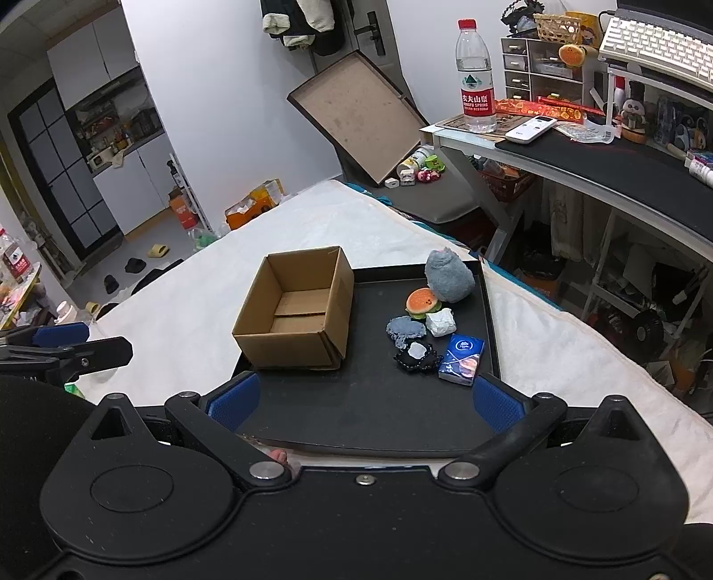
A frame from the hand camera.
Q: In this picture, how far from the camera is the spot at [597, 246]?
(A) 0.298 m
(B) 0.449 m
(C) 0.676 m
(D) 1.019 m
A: (C)
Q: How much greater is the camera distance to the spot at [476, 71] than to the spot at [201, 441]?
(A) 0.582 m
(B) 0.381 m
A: (B)
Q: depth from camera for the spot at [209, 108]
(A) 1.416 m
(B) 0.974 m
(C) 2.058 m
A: (A)
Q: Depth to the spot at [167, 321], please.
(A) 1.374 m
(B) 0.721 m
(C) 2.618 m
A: (B)
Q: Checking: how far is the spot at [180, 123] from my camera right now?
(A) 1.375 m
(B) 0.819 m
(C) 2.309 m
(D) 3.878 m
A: (A)
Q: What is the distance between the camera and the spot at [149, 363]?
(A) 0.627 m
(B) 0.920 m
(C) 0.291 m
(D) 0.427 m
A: (A)
